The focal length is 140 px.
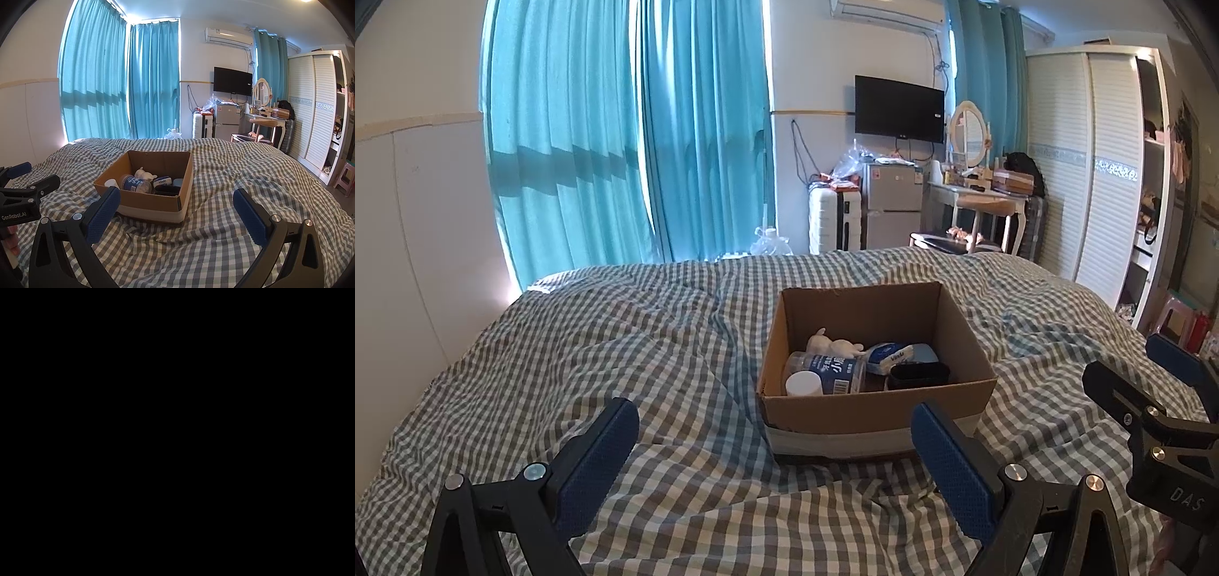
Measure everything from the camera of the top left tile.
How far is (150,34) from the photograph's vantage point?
1825 millimetres

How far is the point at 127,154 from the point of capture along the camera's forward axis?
438 mm

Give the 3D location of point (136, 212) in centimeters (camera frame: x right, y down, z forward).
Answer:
(-9.3, 14.6, 28.0)

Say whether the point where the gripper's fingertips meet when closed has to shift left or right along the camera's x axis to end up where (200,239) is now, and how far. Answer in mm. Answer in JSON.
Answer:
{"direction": "right", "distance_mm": 43}

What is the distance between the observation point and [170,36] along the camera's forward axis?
6.104 feet

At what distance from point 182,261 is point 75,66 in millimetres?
1520

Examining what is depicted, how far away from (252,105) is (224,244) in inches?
94.79

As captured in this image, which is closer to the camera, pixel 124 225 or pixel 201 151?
pixel 124 225

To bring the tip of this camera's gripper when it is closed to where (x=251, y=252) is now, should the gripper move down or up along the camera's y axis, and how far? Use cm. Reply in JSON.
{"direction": "down", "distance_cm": 11.3}

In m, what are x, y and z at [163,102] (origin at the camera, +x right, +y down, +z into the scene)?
(-0.259, -0.846, 2.367)

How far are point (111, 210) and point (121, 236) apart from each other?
0.24m

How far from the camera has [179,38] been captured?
1877 mm

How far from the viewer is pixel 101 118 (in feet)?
4.76

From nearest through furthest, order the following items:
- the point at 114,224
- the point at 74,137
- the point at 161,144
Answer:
the point at 114,224 → the point at 161,144 → the point at 74,137

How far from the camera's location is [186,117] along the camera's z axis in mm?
2373

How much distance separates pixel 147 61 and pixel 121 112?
1044 mm

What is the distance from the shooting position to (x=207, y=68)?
2019mm

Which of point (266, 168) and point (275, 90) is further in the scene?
point (275, 90)

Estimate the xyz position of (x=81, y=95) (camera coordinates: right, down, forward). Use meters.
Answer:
(-0.953, -0.536, 1.030)

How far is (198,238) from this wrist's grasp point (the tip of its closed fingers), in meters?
0.17

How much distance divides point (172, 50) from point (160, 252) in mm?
2662

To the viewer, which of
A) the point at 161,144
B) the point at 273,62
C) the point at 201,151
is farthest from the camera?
the point at 273,62

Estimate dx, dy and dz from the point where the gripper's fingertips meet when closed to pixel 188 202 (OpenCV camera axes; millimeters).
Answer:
(26, 96, 196)

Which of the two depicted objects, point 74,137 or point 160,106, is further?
point 160,106

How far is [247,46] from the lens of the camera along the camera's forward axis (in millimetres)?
1752

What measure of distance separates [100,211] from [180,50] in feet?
8.50

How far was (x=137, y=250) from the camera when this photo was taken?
0.724ft
